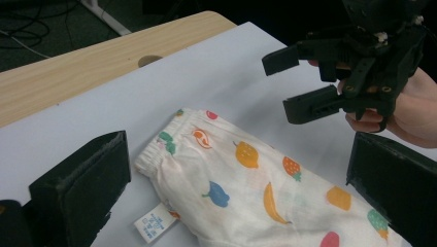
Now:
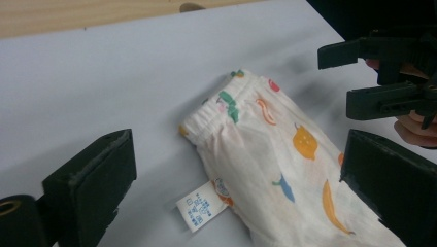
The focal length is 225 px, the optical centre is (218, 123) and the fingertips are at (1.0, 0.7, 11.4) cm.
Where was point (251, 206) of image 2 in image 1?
[188, 216]
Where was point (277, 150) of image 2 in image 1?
[214, 168]
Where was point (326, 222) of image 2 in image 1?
[263, 218]
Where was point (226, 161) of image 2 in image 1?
[166, 185]
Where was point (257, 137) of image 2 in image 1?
[190, 162]
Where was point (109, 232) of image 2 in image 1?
out of view
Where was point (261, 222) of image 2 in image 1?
[197, 227]
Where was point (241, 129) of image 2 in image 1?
[177, 158]
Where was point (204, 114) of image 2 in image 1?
[148, 153]
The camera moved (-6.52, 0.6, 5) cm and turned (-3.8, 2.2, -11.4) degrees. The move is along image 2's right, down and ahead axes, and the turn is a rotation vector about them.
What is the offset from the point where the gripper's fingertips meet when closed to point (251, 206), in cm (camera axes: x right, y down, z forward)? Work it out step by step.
Same point in image 1: (188, 216)
Lens distortion: small
Corrected for the turn = (188, 216) rotated by (3.8, -2.2, 11.4) degrees = (164, 191)
Disparity in x = 164 - 251 = -87 px
Pixels from centre = 164 - 218 = -54 px
Depth = (focal length * move right - pixels from centre * move ahead) / disparity = (225 * (-6.52) - (-54) * 5) / (-87) = (-1467 - (-270)) / (-87) = -1197 / (-87) = 13.8 cm
Right of the camera = (x - centre x) * depth / focal length = (251 - 218) * 13.8 / 225 = 2.0 cm
Down from the camera = (y - centre y) * depth / focal length = (206 - 123) * 13.8 / 225 = 5.1 cm
From the fingertips = (right, down, depth) - fingertips = (2.0, 5.1, 13.8) - (1.0, 0.7, 11.4) = (1.0, 4.4, 2.4) cm
Between the fingers? no
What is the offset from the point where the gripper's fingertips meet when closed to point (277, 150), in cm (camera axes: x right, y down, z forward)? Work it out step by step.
Same point in image 1: (214, 168)
Lens distortion: small
Corrected for the turn = (214, 168) rotated by (3.8, -2.2, 11.4) degrees = (198, 150)
Disparity in x = 198 - 277 = -79 px
Pixels from centre = 198 - 218 = -20 px
Depth = (focal length * move right - pixels from centre * move ahead) / disparity = (225 * (-6.52) - (-20) * 5) / (-79) = (-1467 - (-100)) / (-79) = -1367 / (-79) = 17.3 cm
Right of the camera = (x - centre x) * depth / focal length = (277 - 218) * 17.3 / 225 = 4.5 cm
Down from the camera = (y - centre y) * depth / focal length = (150 - 123) * 17.3 / 225 = 2.1 cm
From the fingertips = (right, down, depth) - fingertips = (4.5, 2.1, 17.3) - (1.0, 0.7, 11.4) = (3.5, 1.4, 5.9) cm
Between the fingers? no
